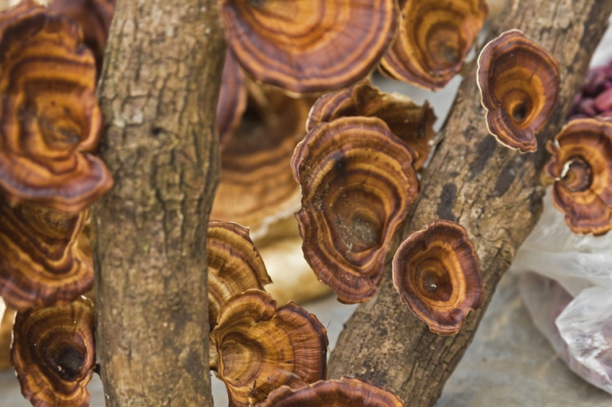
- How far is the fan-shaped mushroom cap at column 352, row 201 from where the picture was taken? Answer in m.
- 0.383 metres
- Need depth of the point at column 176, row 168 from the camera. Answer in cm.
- 30.3 centimetres
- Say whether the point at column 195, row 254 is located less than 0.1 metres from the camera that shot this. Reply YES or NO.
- NO
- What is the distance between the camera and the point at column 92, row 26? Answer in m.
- 0.397 metres
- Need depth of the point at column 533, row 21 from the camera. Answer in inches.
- 16.5 inches
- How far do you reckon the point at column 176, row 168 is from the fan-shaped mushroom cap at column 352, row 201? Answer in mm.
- 105 millimetres
